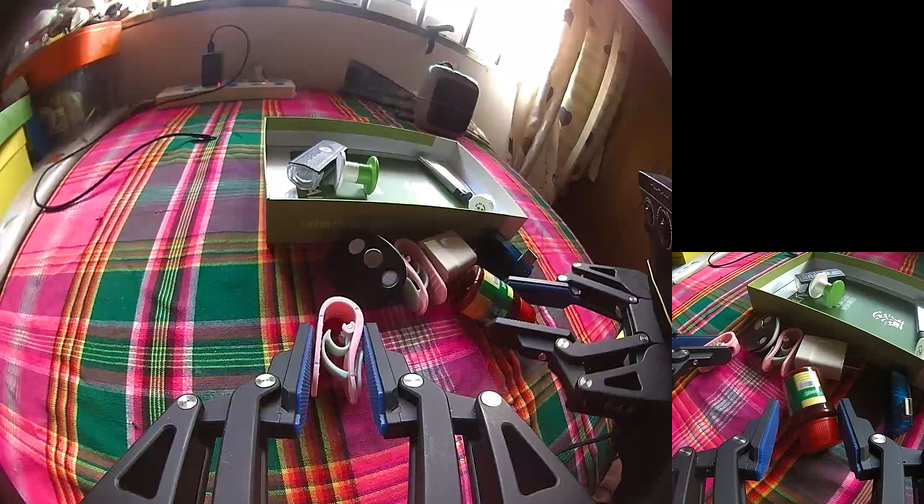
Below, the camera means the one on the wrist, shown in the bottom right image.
Depth estimate for the green box at column 778, row 303, please. Use millimeters. Leave out the unit. 178
Let me know the depth of the spot at pixel column 711, row 417. Use millimeters. Leave out the unit. 148
hey which is further back, the spot at pixel column 808, row 312 or the spot at pixel column 834, row 256 spot at pixel column 834, row 256
Compare the spot at pixel column 851, row 363 with the spot at pixel column 754, row 262: which one is closer to the camera? spot at pixel column 851, row 363
